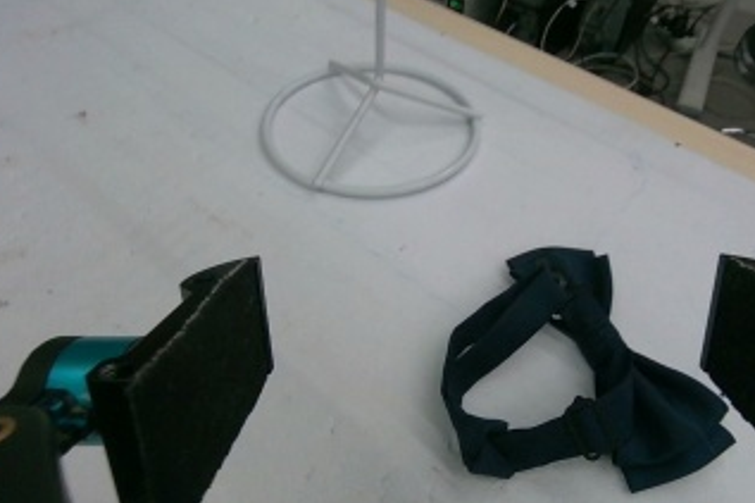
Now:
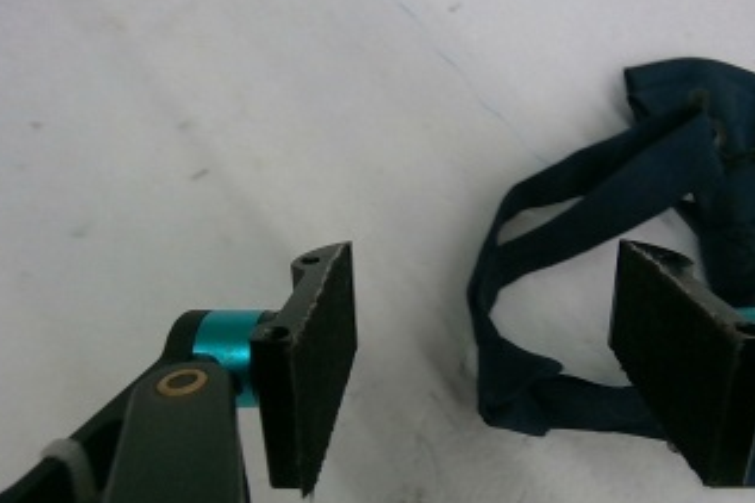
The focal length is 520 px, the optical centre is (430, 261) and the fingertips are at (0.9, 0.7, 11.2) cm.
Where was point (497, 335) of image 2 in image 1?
[464, 415]
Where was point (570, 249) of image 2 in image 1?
[495, 359]
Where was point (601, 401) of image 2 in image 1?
[537, 441]
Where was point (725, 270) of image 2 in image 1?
[591, 350]
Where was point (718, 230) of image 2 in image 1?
[580, 332]
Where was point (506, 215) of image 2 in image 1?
[454, 347]
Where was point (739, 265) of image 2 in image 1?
[597, 346]
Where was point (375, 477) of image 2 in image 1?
out of view
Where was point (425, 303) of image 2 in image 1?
[418, 415]
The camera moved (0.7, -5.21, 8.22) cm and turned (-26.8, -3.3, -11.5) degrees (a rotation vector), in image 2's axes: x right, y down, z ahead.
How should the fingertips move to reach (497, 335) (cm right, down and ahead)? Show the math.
In image 1: (464, 415)
Lens distortion: small
Without the rotation = (464, 415) rotated by (26.8, 3.3, 11.5) degrees = (487, 175)
Shift in y = 175 - 335 = -160 px
Pixels from centre = 175 - 261 = -86 px
Depth = (focal length × move down - pixels from centre × move ahead) / shift = (520 × (-5.21) - (-86) × 8.22) / (-160) = (-2709.2 - (-706.92)) / (-160) = -2002.28 / (-160) = 12.5 cm
Right of the camera = (x - centre x) × depth / focal length = (497 - 430) × 12.5 / 520 = 1.6 cm
Down from the camera = (y - centre y) × depth / focal length = (335 - 261) × 12.5 / 520 = 1.8 cm
From the fingertips = (right, down, depth) - fingertips = (1.6, 1.8, 12.5) - (0.9, 0.7, 11.2) = (0.7, 1.1, 1.3) cm
Would closing now pinch that exact spot? maybe
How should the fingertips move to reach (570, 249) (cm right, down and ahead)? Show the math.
In image 1: (495, 359)
Lens distortion: small
Without the rotation = (495, 359) rotated by (26.8, 3.3, 11.5) degrees = (531, 127)
Shift in y = 127 - 249 = -122 px
Pixels from centre = 127 - 261 = -134 px
Depth = (focal length × move down - pixels from centre × move ahead) / shift = (520 × (-5.21) - (-134) × 8.22) / (-122) = (-2709.2 - (-1101.48)) / (-122) = -1607.72 / (-122) = 13.2 cm
Right of the camera = (x - centre x) × depth / focal length = (570 - 430) × 13.2 / 520 = 3.6 cm
Down from the camera = (y - centre y) × depth / focal length = (249 - 261) × 13.2 / 520 = -0.3 cm
From the fingertips = (right, down, depth) - fingertips = (3.6, -0.3, 13.2) - (0.9, 0.7, 11.2) = (2.7, -1.0, 2.0) cm
Would closing now pinch that exact spot? no
